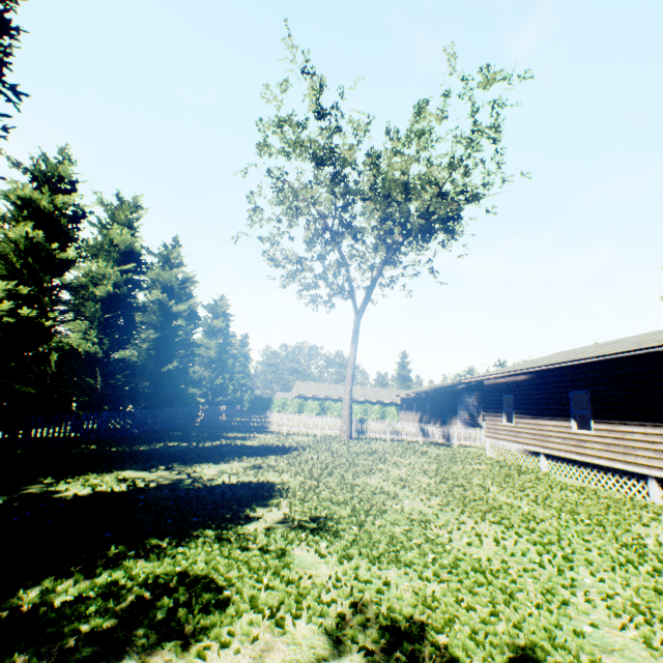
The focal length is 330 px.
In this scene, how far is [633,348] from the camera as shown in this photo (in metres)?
9.71

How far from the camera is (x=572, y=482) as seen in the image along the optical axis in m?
12.6

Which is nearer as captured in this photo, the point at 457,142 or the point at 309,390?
the point at 457,142

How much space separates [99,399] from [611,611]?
63.2 ft

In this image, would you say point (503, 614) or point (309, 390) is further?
point (309, 390)

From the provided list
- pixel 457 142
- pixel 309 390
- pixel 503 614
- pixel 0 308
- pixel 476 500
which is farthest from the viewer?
pixel 309 390

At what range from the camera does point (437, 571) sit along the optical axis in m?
4.68

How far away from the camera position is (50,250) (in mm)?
11961

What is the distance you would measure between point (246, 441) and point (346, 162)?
54.4 ft

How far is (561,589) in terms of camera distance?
14.7ft

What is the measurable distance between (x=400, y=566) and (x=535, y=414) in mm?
13852

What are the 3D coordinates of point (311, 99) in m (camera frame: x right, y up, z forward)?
(-1.00, 11.51, 16.48)

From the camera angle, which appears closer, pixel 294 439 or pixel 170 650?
pixel 170 650

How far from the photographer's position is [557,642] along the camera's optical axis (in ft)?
10.6

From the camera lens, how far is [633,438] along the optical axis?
1066cm

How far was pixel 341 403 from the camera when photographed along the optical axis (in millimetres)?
50688

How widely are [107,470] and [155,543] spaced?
5.20 m

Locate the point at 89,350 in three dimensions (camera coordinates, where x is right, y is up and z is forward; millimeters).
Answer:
(-11578, -917, 15867)

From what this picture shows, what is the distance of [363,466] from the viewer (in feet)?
40.6

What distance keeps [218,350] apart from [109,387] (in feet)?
64.9

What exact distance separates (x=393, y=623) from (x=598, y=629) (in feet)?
7.59

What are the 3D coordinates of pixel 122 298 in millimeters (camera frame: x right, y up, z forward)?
(-10232, 1600, 16250)

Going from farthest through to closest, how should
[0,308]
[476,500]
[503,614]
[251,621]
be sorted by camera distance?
[0,308] > [476,500] > [503,614] > [251,621]
